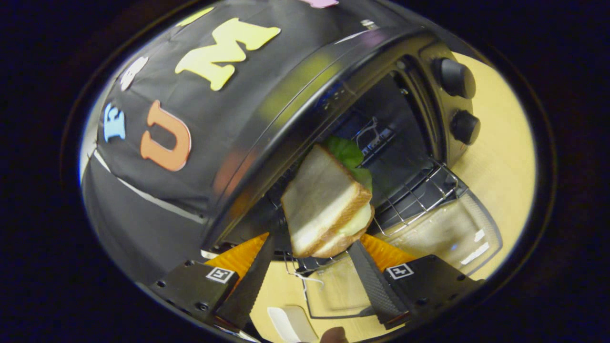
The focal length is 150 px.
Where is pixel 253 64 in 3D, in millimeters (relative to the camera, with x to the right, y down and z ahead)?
(-191, -427, 360)

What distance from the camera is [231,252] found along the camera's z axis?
96 mm

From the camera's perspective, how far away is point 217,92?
1.266 ft

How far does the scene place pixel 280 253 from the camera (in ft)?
0.65

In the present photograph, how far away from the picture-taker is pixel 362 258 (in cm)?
9.4

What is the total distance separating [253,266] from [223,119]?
1.767 ft

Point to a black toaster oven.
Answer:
[305,109]

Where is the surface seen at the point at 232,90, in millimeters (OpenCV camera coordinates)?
(-262, -326, 400)

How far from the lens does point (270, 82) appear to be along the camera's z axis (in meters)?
0.41

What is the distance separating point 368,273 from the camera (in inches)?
3.01

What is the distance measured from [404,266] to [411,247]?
0.11m

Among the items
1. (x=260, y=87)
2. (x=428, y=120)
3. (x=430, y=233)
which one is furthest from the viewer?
(x=260, y=87)

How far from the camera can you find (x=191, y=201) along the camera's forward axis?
1.939 feet

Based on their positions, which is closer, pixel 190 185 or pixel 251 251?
pixel 251 251

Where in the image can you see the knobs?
[458, 78]

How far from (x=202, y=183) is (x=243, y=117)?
0.38 m

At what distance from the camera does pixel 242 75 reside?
375 millimetres

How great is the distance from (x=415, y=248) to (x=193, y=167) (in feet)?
2.42

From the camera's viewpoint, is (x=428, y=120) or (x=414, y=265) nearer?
(x=414, y=265)

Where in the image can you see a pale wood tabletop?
(500, 157)

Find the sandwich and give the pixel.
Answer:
[326,205]
